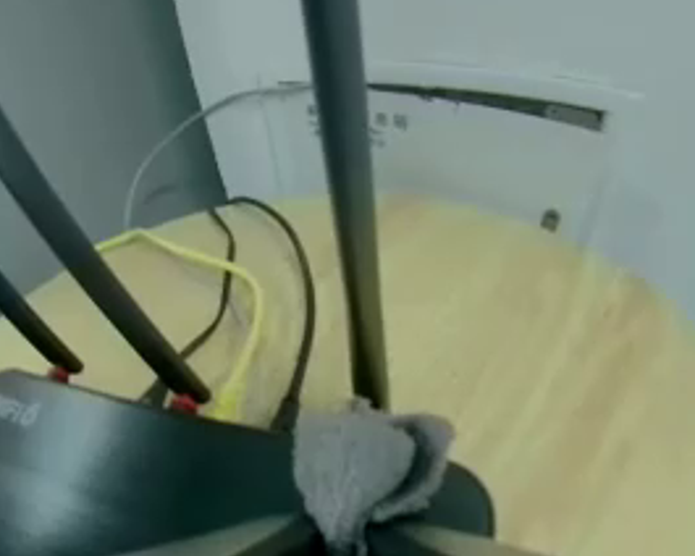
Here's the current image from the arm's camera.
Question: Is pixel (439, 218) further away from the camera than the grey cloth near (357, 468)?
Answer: Yes.

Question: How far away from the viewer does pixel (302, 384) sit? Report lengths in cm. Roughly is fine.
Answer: Around 20 cm.

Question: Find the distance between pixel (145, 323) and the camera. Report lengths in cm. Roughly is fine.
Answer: Close to 14 cm.

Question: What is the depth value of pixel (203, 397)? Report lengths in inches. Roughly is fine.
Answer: Around 6 in.

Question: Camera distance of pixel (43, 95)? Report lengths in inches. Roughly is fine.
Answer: Pixel (43, 95) sits about 15 in away.

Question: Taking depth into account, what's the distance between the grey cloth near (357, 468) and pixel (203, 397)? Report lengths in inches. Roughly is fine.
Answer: Around 4 in.

